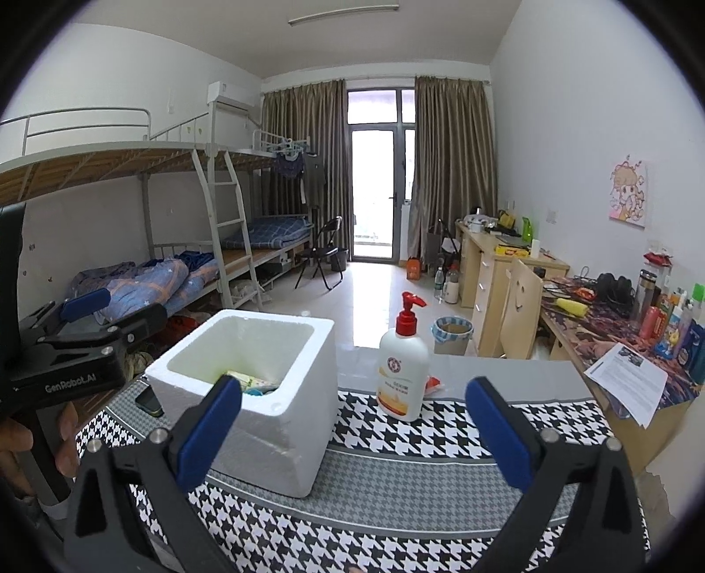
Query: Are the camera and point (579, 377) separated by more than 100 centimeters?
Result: no
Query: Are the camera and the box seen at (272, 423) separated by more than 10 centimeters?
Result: yes
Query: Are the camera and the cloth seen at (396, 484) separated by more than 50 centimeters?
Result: no
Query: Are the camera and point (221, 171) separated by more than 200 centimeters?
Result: yes
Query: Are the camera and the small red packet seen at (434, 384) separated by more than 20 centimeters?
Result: yes
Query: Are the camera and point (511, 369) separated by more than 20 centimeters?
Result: yes
